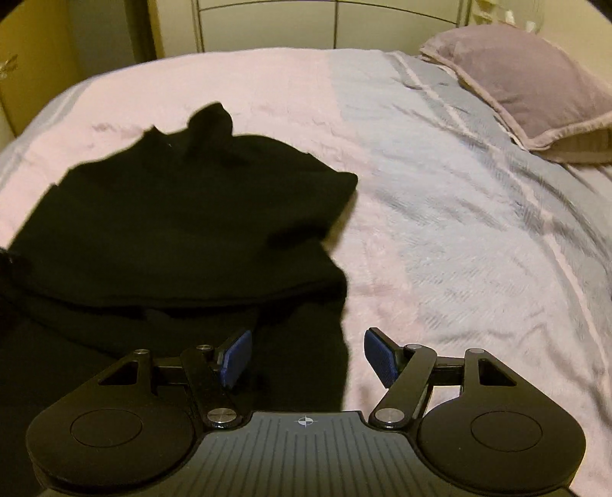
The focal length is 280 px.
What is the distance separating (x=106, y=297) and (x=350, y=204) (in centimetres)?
29.0

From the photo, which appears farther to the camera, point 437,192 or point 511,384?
point 437,192

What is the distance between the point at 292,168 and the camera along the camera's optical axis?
35.1cm

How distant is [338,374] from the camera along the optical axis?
8.26 inches

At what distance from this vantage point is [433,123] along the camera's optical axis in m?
0.46

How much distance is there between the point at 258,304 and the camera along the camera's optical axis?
0.24 m

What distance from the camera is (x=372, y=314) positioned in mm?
250

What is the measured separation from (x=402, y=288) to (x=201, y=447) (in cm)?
24.8

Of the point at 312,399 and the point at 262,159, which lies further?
the point at 262,159

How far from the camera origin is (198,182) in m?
0.34

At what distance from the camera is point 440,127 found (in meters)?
0.45

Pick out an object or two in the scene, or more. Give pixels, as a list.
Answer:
- metal headboard (337, 27)
- sweater (172, 229)
- mauve pillow (536, 88)

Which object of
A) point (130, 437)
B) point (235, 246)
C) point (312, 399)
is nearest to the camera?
point (130, 437)

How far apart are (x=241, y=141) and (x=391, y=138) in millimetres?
241

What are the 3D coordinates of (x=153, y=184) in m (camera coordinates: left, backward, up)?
(0.203, -0.339, 0.108)

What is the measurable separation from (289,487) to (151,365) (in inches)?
2.45

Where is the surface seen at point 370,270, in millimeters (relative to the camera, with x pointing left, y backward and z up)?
(-67, -280, -7)

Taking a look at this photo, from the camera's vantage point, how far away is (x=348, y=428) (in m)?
0.05
